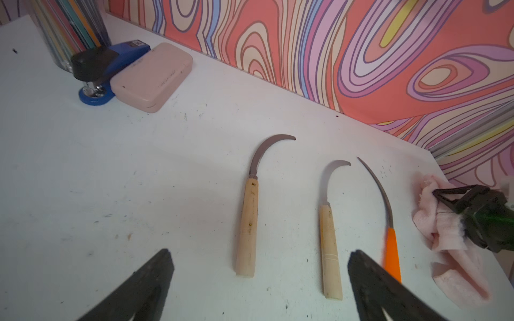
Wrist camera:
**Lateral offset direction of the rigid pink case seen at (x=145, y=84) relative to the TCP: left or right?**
Left.

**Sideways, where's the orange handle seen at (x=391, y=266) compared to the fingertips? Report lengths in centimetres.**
Right: 23.1 cm.

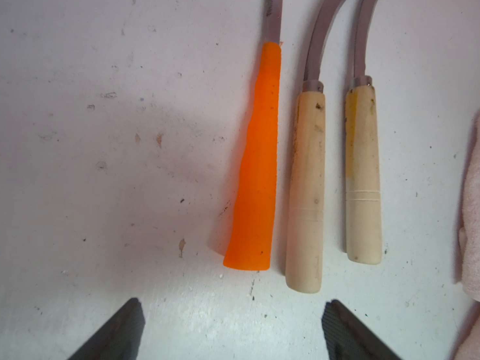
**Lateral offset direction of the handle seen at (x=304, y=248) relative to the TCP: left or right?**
Right.

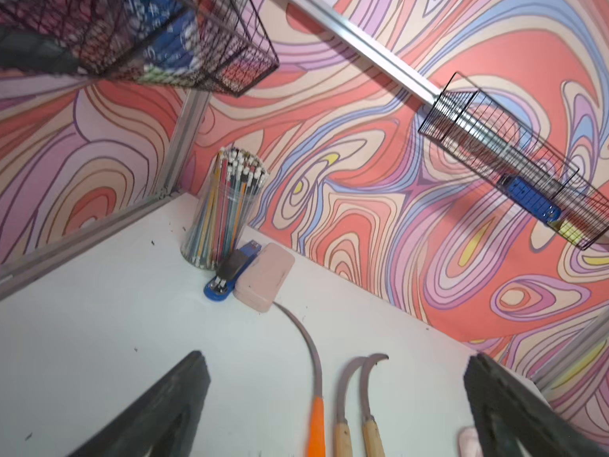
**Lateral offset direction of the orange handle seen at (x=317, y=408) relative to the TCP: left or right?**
Left.

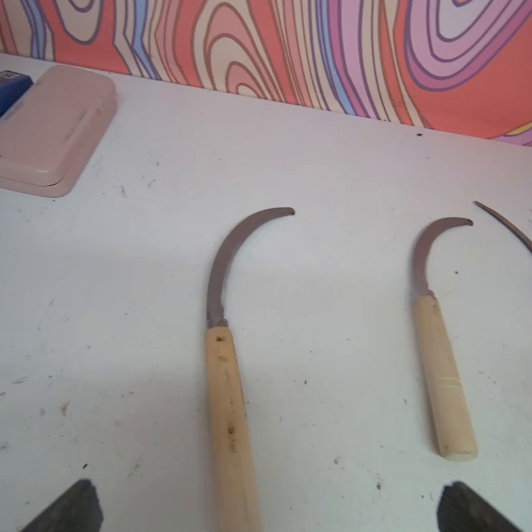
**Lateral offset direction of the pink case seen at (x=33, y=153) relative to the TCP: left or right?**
Left.

